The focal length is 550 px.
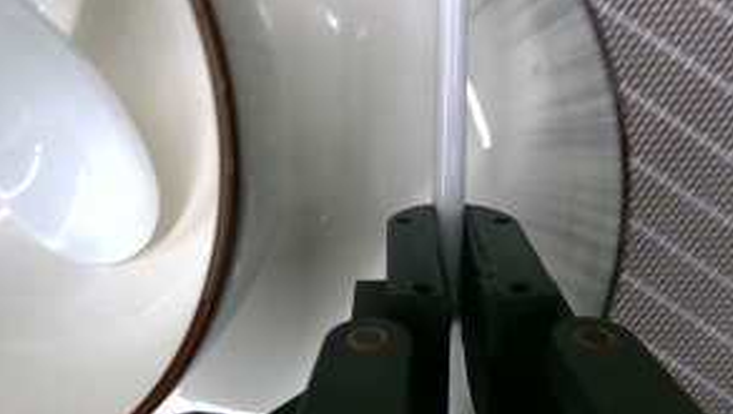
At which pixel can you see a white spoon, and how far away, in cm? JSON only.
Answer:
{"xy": [51, 141], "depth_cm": 12.3}

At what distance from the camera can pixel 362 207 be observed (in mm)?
143

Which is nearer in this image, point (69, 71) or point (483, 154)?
point (69, 71)

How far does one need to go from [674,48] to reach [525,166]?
4.5 centimetres

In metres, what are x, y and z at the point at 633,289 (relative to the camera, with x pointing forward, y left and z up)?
(0.138, -0.071, -0.022)

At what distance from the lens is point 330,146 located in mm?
140

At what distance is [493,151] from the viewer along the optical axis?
0.131 metres

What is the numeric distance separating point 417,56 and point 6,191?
0.102m

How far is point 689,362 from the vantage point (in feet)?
0.457

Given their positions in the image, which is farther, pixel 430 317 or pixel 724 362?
pixel 724 362

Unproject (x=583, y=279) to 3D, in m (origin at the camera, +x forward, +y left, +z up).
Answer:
(0.117, -0.048, -0.016)

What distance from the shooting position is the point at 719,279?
0.133 metres

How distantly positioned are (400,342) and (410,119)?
0.256 feet

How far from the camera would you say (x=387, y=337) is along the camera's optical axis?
70mm

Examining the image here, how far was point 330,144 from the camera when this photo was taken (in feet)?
0.459

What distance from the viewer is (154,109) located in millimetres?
135

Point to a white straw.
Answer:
[450, 104]

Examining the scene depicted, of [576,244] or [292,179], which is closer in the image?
[576,244]

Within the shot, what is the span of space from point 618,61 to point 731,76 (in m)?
0.027
